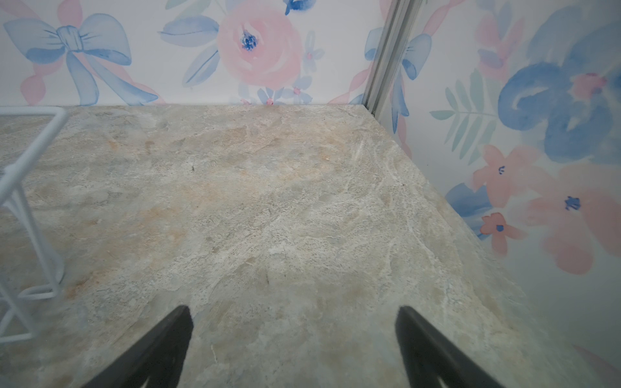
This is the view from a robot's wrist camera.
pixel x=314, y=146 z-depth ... 0.326 metres
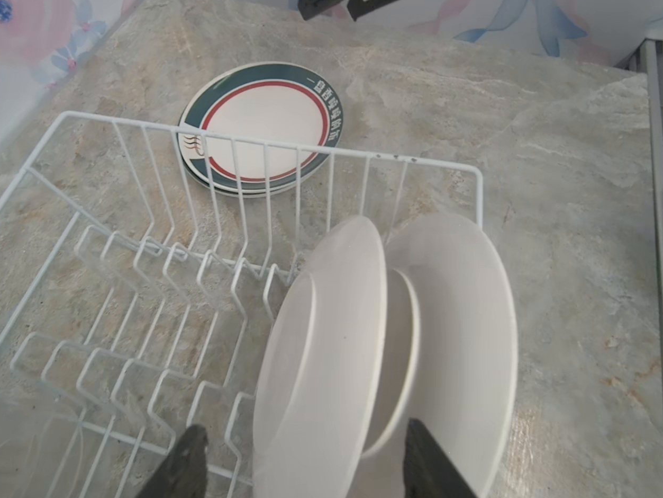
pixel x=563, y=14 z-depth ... 0.478 metres
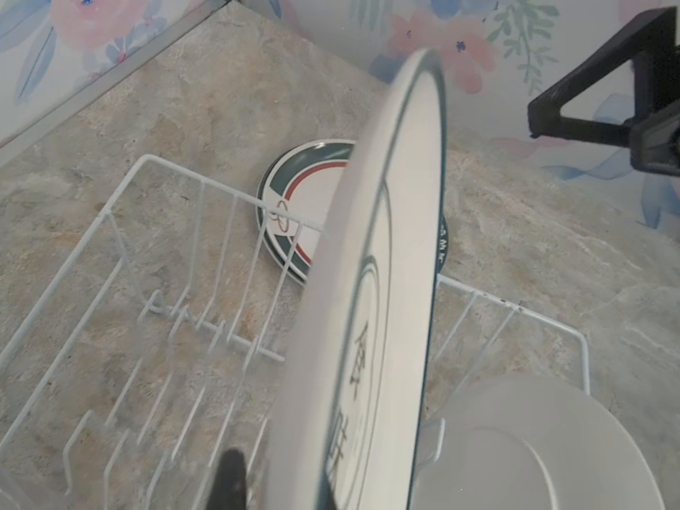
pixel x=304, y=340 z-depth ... 0.080 metres
